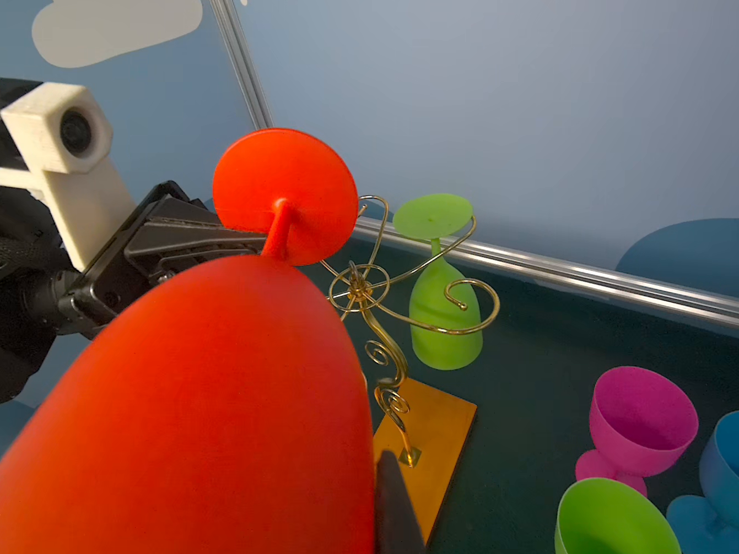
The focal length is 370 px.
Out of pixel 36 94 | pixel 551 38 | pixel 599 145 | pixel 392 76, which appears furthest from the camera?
pixel 392 76

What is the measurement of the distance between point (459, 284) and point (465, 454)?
0.281m

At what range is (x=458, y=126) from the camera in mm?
636

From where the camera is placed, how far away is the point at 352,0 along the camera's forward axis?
1.983 ft

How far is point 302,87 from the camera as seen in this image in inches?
30.68

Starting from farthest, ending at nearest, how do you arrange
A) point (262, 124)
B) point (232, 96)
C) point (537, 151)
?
point (262, 124) → point (232, 96) → point (537, 151)

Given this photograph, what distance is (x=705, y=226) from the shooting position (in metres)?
0.523

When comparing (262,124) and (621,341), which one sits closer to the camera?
(621,341)

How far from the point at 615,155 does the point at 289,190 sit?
0.535m

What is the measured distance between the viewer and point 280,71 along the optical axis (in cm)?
78.9

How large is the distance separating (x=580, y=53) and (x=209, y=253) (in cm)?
52.5

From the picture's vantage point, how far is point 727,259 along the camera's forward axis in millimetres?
534

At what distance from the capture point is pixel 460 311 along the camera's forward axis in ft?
1.284

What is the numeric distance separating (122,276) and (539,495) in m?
0.514

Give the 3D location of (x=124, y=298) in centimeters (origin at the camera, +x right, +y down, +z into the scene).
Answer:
(-13.1, 1.0, 19.6)

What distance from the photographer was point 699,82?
0.435 m

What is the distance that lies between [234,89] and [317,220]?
799 millimetres

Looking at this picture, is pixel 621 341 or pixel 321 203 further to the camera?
pixel 621 341

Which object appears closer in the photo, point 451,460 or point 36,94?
point 36,94

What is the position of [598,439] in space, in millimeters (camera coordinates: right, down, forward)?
(234, 155, 392)

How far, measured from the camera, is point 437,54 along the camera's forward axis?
0.581 meters

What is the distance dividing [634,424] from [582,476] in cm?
10.2

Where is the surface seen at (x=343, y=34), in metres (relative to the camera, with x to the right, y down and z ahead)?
(-0.048, -0.408, 0.650)
